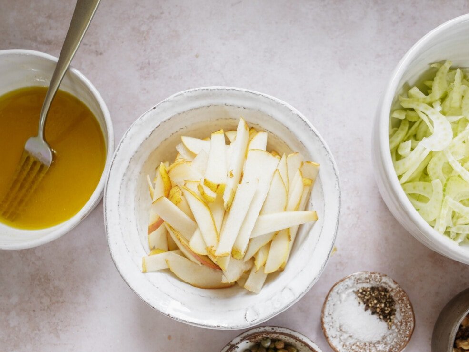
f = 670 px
Tip to tip, the sliced pear at (264, 180) measures about 8.4 centimetres.
The true width of the white bowl with pears at (207, 194) is 16.6 centimetres.
The width of the sliced pear at (264, 180) is 1.9 centimetres.
From the image, the width of the large white bowl at (138, 202) is estimated at 17.0 centimetres.
